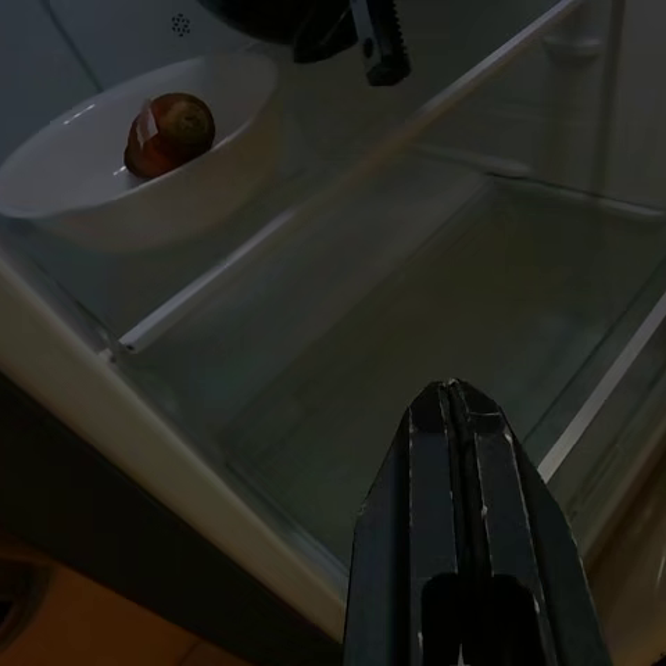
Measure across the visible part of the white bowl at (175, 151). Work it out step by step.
Physical size ≈ 13.2 cm
Edge pixels: (9, 217), (277, 112)
Apparent size = √((277 − 9)² + (217 − 112)²) = 288 px
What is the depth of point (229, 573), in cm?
17.5
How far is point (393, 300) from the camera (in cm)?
59.9
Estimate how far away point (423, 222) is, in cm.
63.0
